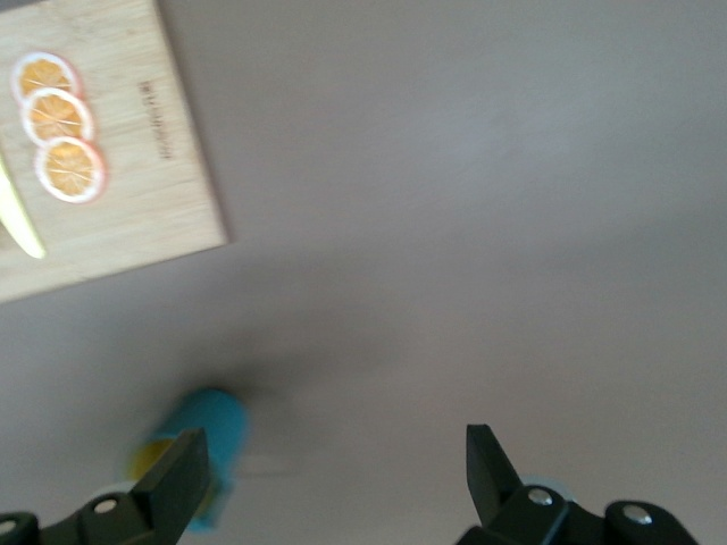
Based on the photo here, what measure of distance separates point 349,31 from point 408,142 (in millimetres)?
109

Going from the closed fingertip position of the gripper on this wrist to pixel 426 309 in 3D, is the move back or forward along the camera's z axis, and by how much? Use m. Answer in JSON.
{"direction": "forward", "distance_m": 0.258}

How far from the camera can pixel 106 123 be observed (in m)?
0.385

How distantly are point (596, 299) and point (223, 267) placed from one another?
1.174ft

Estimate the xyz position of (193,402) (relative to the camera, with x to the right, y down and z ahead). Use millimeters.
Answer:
(-165, 123, 418)

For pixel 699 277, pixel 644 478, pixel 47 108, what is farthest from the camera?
pixel 644 478

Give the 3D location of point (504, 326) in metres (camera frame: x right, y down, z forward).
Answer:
(0.133, 0.050, 0.423)

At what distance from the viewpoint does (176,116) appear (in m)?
0.388

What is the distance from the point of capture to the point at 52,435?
45.1 centimetres

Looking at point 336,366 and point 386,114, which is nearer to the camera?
point 386,114

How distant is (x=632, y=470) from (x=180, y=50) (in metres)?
0.595

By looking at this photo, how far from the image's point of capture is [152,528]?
0.110 metres

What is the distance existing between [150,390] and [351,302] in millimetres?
224

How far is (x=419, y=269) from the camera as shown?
41.6 cm

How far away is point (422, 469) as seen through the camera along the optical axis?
44.9 cm

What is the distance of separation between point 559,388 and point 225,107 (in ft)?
1.362

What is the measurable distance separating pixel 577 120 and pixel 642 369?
247 mm

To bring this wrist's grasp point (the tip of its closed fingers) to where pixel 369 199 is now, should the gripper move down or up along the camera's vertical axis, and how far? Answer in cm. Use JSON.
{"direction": "up", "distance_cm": 12.9}

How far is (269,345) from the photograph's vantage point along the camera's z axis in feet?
1.418

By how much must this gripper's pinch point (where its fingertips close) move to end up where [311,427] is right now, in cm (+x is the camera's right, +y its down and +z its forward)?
(-4.4, 9.6, 28.1)

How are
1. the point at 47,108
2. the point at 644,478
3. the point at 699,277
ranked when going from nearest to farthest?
the point at 47,108, the point at 699,277, the point at 644,478

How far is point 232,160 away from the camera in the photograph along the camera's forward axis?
40.4 cm

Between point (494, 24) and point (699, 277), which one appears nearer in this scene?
point (494, 24)

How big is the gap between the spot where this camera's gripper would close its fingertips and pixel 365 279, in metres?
0.261

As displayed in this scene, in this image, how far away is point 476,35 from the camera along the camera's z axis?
0.382 m

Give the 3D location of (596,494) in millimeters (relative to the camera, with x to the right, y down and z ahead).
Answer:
(237, 227, 448)
